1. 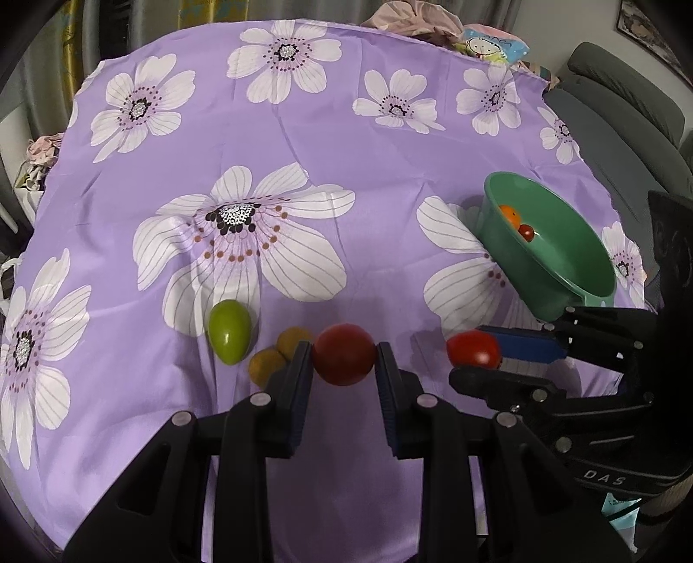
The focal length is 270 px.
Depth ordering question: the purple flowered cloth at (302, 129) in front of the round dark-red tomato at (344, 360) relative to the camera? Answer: no
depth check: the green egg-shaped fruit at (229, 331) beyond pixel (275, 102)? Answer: no
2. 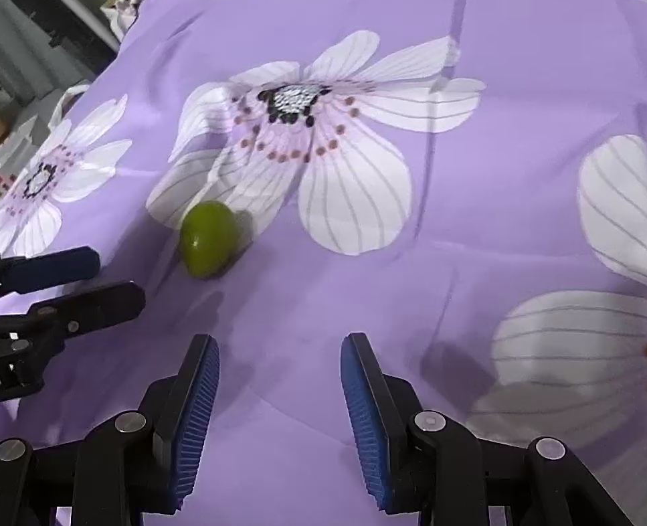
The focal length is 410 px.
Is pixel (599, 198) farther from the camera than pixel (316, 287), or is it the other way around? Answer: pixel (316, 287)
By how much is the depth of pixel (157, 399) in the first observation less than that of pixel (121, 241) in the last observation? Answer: 118 millimeters
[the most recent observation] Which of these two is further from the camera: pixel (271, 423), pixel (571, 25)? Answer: pixel (571, 25)
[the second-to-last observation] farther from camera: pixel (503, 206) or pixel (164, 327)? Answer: pixel (503, 206)
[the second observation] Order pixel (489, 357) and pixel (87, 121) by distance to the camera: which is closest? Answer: pixel (489, 357)
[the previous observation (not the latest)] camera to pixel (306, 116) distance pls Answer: 425 millimeters
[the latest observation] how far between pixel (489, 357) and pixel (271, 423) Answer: 93 millimeters
